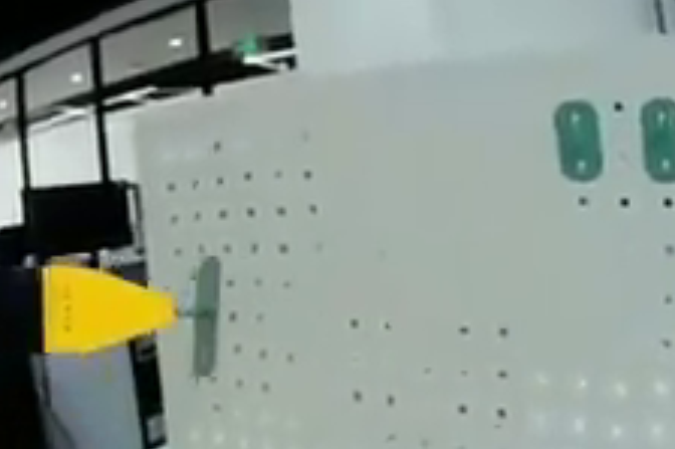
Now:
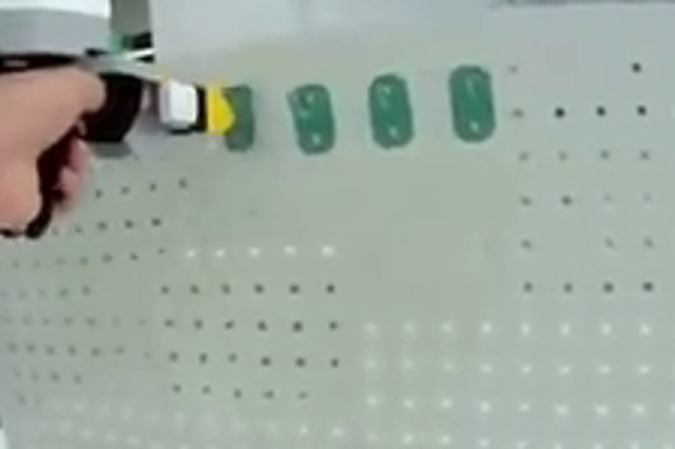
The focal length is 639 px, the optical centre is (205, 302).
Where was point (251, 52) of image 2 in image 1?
[493, 66]
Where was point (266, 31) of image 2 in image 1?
[411, 37]
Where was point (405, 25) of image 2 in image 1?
[665, 51]
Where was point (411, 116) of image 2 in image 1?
[670, 155]
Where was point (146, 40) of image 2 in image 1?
[285, 42]
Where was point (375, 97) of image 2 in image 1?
[633, 131]
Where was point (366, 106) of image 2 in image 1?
[622, 140]
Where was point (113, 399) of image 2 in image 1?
[300, 442]
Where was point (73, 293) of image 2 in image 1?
[265, 323]
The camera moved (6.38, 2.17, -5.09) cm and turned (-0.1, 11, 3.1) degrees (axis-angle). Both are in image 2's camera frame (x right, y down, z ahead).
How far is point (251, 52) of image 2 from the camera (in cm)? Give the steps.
Same point in image 1: (493, 66)
Lens distortion: too large to triangulate
Depth ≈ 40.1 cm
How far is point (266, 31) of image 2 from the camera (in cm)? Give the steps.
Same point in image 1: (411, 37)
Lens distortion: too large to triangulate
Depth ≈ 257.1 cm
